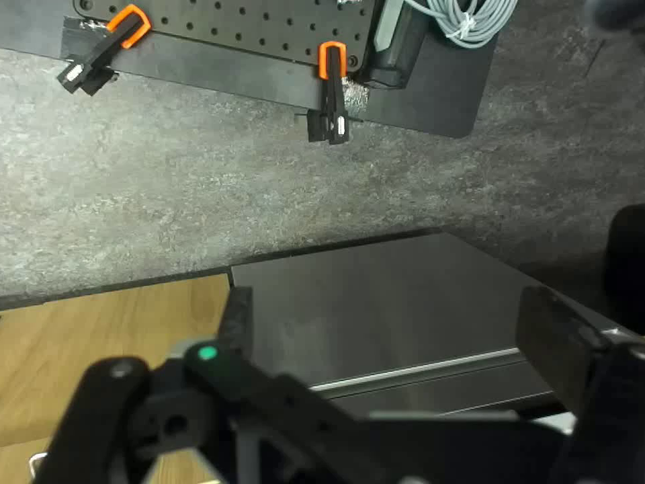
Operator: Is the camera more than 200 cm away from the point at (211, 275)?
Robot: no
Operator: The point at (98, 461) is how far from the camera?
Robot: The range from the camera to the point at (98, 461) is 8.1 cm.
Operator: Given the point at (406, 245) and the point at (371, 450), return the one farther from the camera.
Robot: Of the point at (406, 245) and the point at (371, 450), the one with the larger depth is the point at (406, 245).
